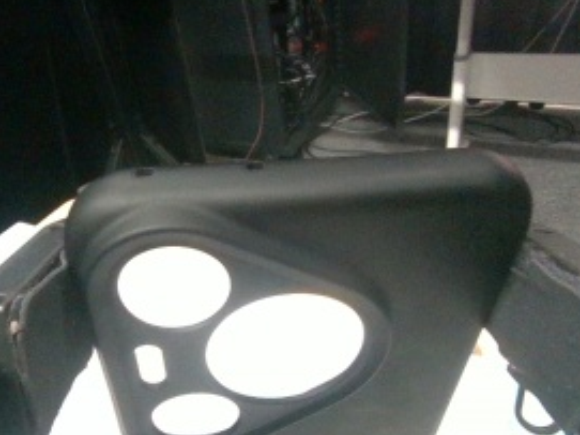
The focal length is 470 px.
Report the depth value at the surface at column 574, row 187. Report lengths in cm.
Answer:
around 157.3 cm
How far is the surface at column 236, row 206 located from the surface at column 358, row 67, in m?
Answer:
around 1.933 m
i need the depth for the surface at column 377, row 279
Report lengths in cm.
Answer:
around 8.4 cm
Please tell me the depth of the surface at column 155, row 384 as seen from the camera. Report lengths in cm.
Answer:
around 8.8 cm
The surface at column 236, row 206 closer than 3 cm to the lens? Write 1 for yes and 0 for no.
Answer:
0
